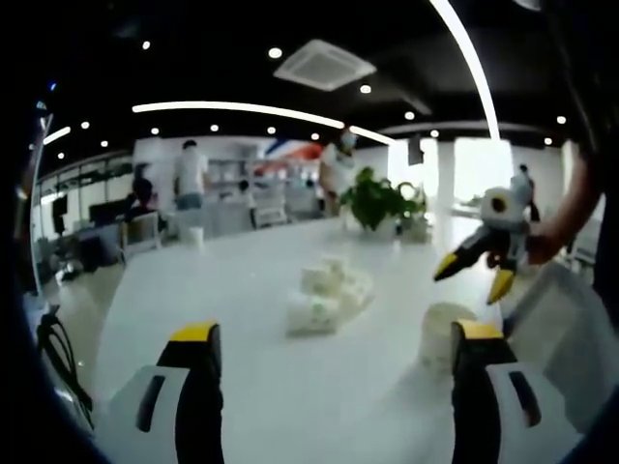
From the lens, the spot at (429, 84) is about 2.51 m away.
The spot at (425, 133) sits 4.94 m from the camera.
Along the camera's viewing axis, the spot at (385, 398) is 0.19 m out.
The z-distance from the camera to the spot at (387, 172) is 6.25 m.
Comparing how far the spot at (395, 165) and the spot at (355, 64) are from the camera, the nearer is the spot at (355, 64).
